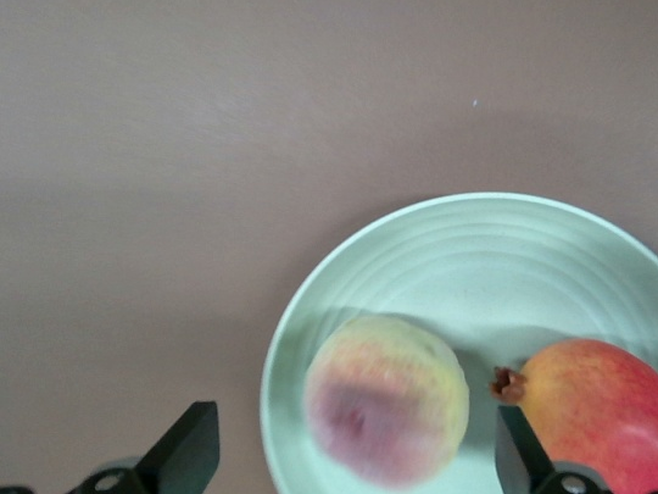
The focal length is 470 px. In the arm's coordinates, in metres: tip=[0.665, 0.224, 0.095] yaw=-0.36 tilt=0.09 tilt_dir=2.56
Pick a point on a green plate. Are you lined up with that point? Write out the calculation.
Green plate: at (507, 275)
Going straight down, the gripper lands at: (373, 379)
Gap right in the image ≈ 0.064 m
Gap up in the image ≈ 0.035 m
Image right, in the arm's axes = (cos(yaw), sin(yaw)) = (cos(-0.36), sin(-0.36)) = (0.936, -0.352)
Image up, in the arm's axes = (-sin(yaw), cos(yaw)) = (0.352, 0.936)
Move = gap right × image right + gap up × image up = 0.064 × (0.936, -0.352) + 0.035 × (0.352, 0.936) = (0.072, 0.010) m
Target = tip + move = (0.665, 0.224) + (0.072, 0.010) = (0.737, 0.234) m
Length of the move = √(0.072² + 0.010²) = 0.073 m
Lined up (within 0.02 m)? 0.073 ≥ 0.02, so no
